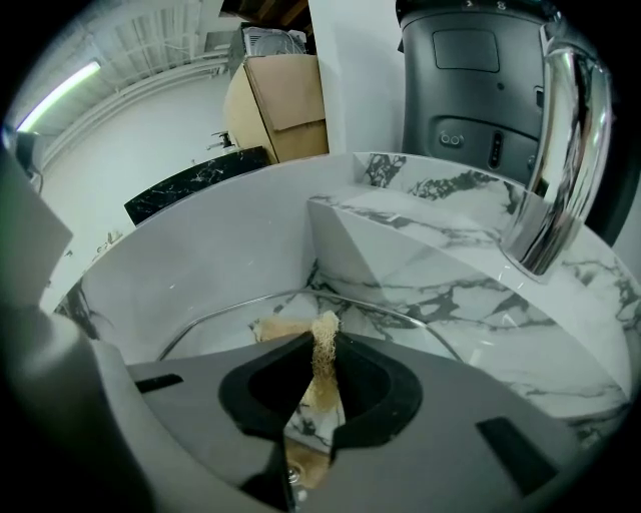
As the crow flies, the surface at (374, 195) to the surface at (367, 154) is 58 mm.
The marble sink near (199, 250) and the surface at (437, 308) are 196 mm apart.
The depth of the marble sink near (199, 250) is 110 mm.
